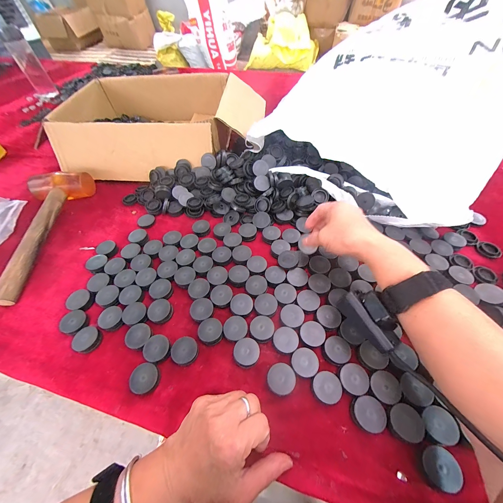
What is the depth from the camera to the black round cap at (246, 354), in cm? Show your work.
Opposite edges: (246, 337), (246, 368)
True size parallel to the image plane: about 3.9 cm
Size in the image = 368 - 337 = 31 px
Focal length: about 220 px
Distance = focal length * true size / size in the image = 220 * 3.9 / 31 = 27.7 cm
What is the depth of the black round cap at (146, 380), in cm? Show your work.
Opposite edges: (144, 362), (144, 394)
True size parallel to the image plane: about 4.0 cm
Size in the image = 394 - 362 = 32 px
Distance = focal length * true size / size in the image = 220 * 4.0 / 32 = 27.5 cm
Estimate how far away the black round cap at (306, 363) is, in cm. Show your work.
Opposite edges: (305, 347), (305, 378)
True size parallel to the image plane: about 3.8 cm
Size in the image = 378 - 347 = 31 px
Distance = focal length * true size / size in the image = 220 * 3.8 / 31 = 27.0 cm
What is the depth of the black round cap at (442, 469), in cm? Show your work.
Opposite edges: (428, 446), (456, 494)
True size parallel to the image plane: about 5.5 cm
Size in the image = sqrt((456 - 428)^2 + (494 - 446)^2) = 56 px
Distance = focal length * true size / size in the image = 220 * 5.5 / 56 = 21.6 cm
